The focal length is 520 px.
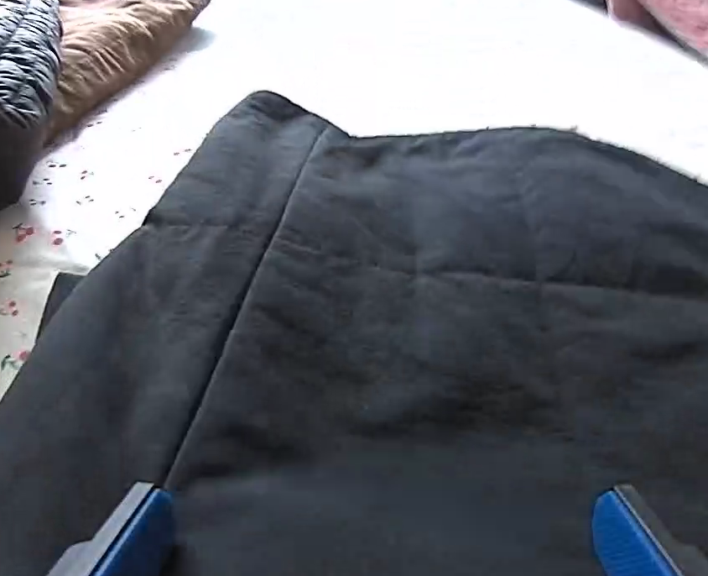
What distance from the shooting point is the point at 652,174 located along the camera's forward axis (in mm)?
283

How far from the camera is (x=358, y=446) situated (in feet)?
0.433

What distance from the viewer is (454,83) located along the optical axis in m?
0.483

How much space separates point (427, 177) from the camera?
0.258 metres

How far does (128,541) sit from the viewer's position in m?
0.078

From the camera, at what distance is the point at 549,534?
11.0cm

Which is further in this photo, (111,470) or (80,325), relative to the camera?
(80,325)

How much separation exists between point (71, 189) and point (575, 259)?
0.274 m

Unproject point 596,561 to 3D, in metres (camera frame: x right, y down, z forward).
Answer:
(0.060, 0.066, 0.103)

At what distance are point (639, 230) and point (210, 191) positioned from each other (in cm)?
19.9

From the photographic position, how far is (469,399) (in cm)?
15.0

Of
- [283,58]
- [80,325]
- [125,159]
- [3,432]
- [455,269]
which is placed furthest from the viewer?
[283,58]

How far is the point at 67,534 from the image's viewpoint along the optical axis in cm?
8.9

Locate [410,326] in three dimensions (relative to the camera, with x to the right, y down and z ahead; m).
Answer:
(0.019, 0.013, 0.174)

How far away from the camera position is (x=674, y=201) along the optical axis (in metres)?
0.265

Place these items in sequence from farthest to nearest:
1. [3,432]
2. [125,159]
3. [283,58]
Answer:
1. [283,58]
2. [125,159]
3. [3,432]

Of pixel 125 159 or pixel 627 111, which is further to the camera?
pixel 627 111

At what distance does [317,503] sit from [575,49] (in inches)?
34.34

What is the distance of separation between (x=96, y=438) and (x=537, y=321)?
14.9cm

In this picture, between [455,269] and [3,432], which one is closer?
[3,432]

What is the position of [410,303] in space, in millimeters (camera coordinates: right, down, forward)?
(20, 5, 183)

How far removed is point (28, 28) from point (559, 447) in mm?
392
